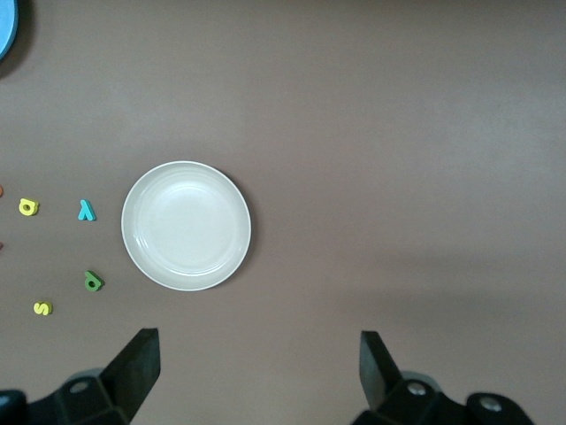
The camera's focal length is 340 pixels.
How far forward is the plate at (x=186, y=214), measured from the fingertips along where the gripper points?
about 37.4 centimetres

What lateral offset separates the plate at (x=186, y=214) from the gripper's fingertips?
left 14.0 centimetres

